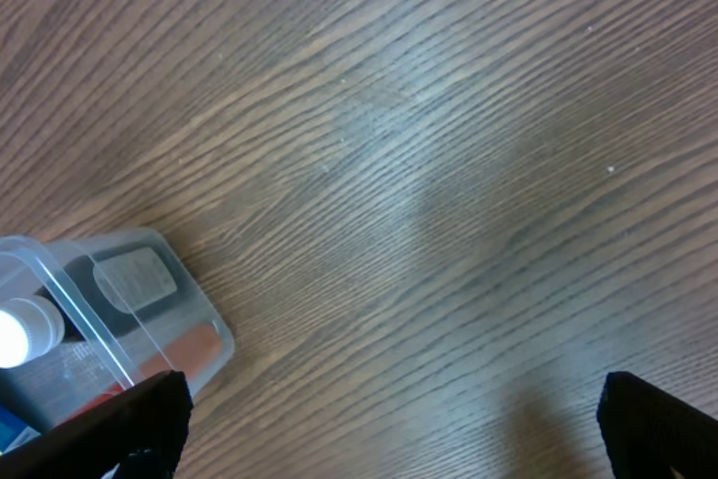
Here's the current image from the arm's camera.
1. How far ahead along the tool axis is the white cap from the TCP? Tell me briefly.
Around 89 millimeters to go.
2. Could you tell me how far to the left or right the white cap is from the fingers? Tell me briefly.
It comes to 172 millimeters to the left.
